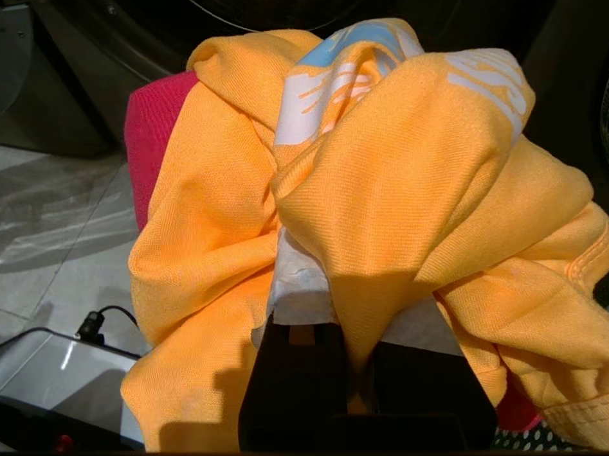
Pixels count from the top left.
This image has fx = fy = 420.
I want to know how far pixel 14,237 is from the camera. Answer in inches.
36.2 inches

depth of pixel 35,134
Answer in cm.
95.6 centimetres

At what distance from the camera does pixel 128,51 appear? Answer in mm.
654 millimetres

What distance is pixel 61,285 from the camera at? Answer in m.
0.867 metres

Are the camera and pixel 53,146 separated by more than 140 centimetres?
No

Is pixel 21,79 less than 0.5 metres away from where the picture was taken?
No

